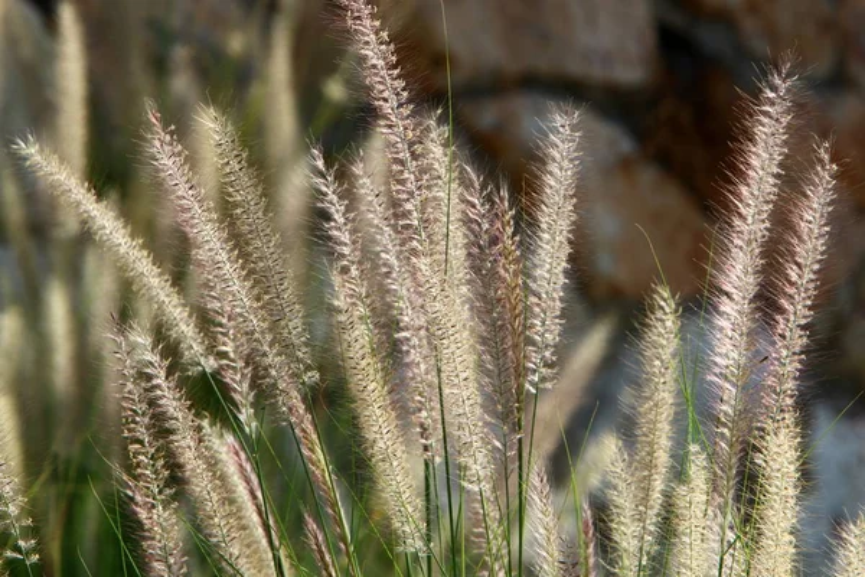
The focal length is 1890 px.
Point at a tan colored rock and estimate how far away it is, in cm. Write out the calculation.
Position in the image: (604, 199)
Edges: (492, 98), (697, 280)
Apparent size = √((697 − 492)² + (280 − 98)²) = 274 px
Actual size ≈ 32.0 cm
Depth = focal length × actual size ÷ apparent size = 1890 × 32.0 ÷ 274 = 220.7 cm
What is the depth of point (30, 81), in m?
2.10
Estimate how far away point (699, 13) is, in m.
2.24
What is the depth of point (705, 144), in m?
2.24
